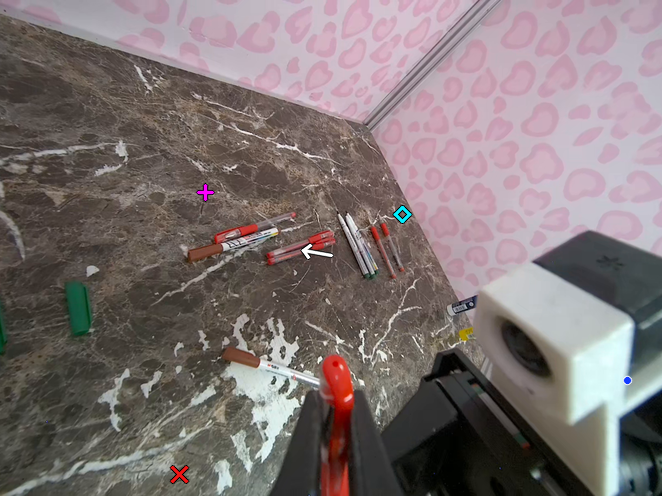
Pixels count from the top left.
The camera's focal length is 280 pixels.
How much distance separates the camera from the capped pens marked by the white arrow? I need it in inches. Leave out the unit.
17.3
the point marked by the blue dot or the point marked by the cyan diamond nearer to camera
point marked by the blue dot
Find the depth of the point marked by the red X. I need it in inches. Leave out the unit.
9.3
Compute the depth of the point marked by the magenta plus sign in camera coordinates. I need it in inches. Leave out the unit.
14.7
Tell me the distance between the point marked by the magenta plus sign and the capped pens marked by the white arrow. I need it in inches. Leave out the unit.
6.3
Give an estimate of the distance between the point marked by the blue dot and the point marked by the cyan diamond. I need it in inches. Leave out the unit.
27.9
